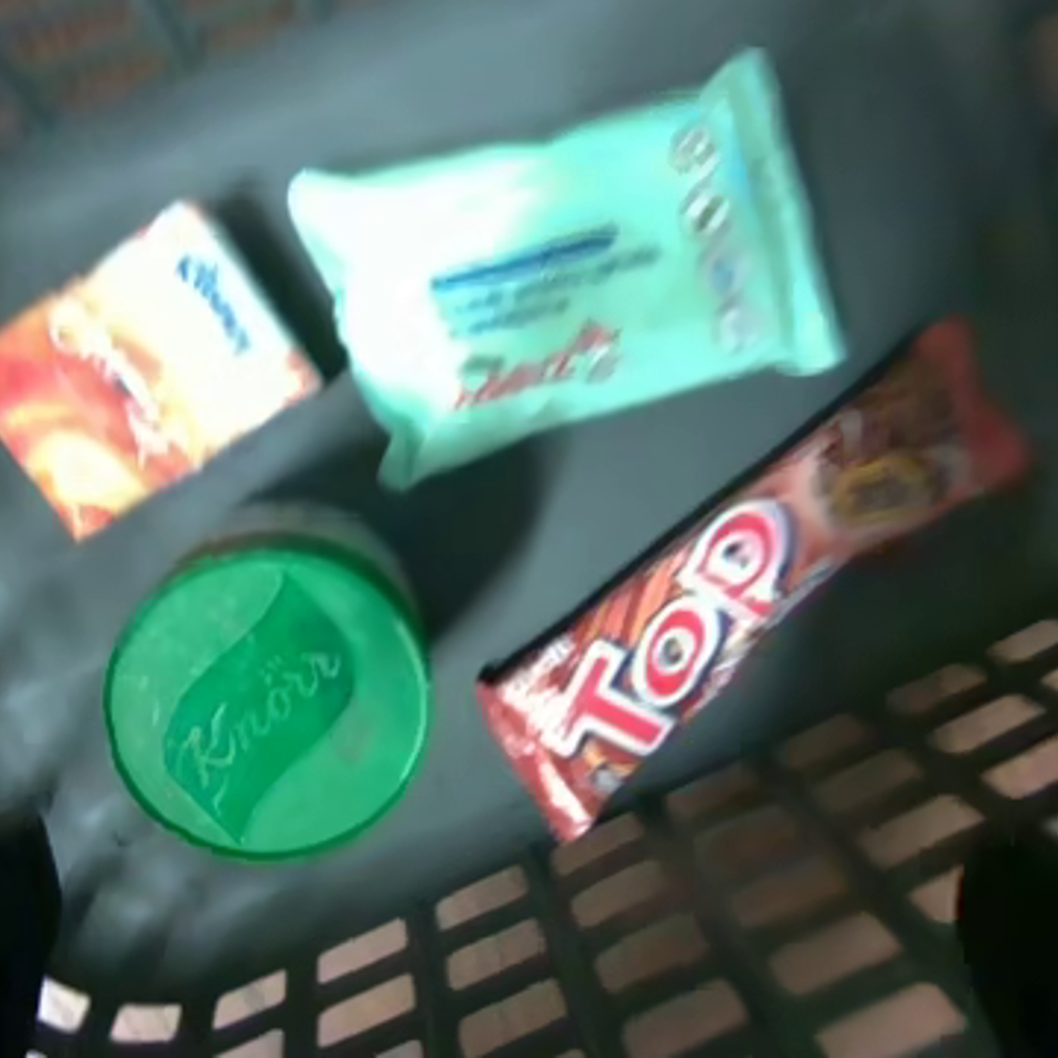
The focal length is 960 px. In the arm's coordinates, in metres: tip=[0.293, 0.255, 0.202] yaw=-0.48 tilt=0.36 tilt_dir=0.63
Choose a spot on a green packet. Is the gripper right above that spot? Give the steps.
Green packet: at (574, 274)
Spot straight below the gripper: (414, 628)
Gap right in the image ~ 0.046 m
Gap up in the image ~ 0.079 m
Image right, in the arm's axes = (cos(yaw), sin(yaw)) = (cos(-0.48), sin(-0.48)) = (0.887, -0.462)
Image up, in the arm's axes = (-sin(yaw), cos(yaw)) = (0.462, 0.887)
Move = gap right * image right + gap up * image up = 0.046 * (0.887, -0.462) + 0.079 * (0.462, 0.887) = (0.077, 0.049) m
Goal = tip + move = (0.293, 0.255) + (0.077, 0.049) = (0.370, 0.304) m
Distance to move = sqrt(0.077**2 + 0.049**2) = 0.091 m
Lined up (within 0.02 m)? 0.091 >= 0.02, so no
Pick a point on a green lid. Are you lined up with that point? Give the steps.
Green lid: at (268, 671)
Spot straight below the gripper: (414, 628)
Gap right in the image ~ -0.028 m
Gap up in the image ~ -0.008 m
Image right, in the arm's axes = (cos(yaw), sin(yaw)) = (cos(-0.48), sin(-0.48)) = (0.887, -0.462)
Image up, in the arm's axes = (-sin(yaw), cos(yaw)) = (0.462, 0.887)
Move = gap right * image right + gap up * image up = -0.028 * (0.887, -0.462) + (-0.008) * (0.462, 0.887) = (-0.029, 0.006) m
Goal = tip + move = (0.293, 0.255) + (-0.029, 0.006) = (0.264, 0.261) m
Distance to move = sqrt((-0.029)**2 + 0.006**2) = 0.030 m
Lined up (within 0.02 m)? 0.030 >= 0.02, so no
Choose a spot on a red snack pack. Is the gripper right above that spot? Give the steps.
Red snack pack: at (915, 445)
Spot straight below the gripper: (414, 628)
Gap right in the image ~ 0.148 m
Gap up in the image ~ 0.036 m
Image right, in the arm's axes = (cos(yaw), sin(yaw)) = (cos(-0.48), sin(-0.48)) = (0.887, -0.462)
Image up, in the arm's axes = (-sin(yaw), cos(yaw)) = (0.462, 0.887)
Move = gap right * image right + gap up * image up = 0.148 * (0.887, -0.462) + 0.036 * (0.462, 0.887) = (0.148, -0.036) m
Goal = tip + move = (0.293, 0.255) + (0.148, -0.036) = (0.441, 0.219) m
Distance to move = sqrt(0.148**2 + (-0.036)**2) = 0.152 m
Lined up (within 0.02 m)? 0.152 >= 0.02, so no
